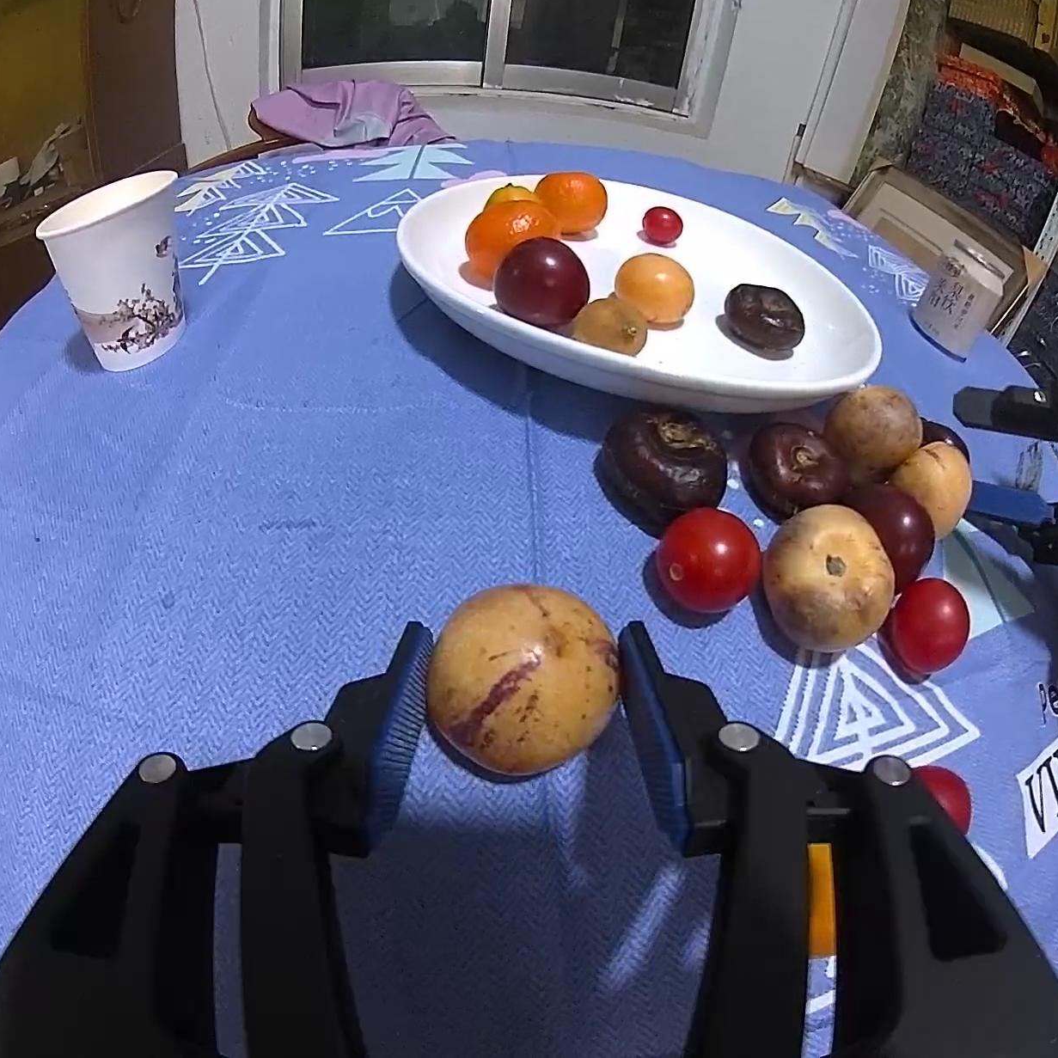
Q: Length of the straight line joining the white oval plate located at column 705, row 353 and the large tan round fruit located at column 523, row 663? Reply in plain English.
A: From the white oval plate located at column 705, row 353 to the large tan round fruit located at column 523, row 663 it is 18.6 cm.
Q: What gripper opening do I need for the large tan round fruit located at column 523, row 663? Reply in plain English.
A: The large tan round fruit located at column 523, row 663 is roughly 3.9 cm across.
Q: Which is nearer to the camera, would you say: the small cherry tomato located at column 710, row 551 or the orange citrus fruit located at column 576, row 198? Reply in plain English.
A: Of the orange citrus fruit located at column 576, row 198 and the small cherry tomato located at column 710, row 551, the one nearer the lens is the small cherry tomato.
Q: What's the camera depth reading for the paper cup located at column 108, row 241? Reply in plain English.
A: The distance between the lens and the paper cup located at column 108, row 241 is 14.8 cm.
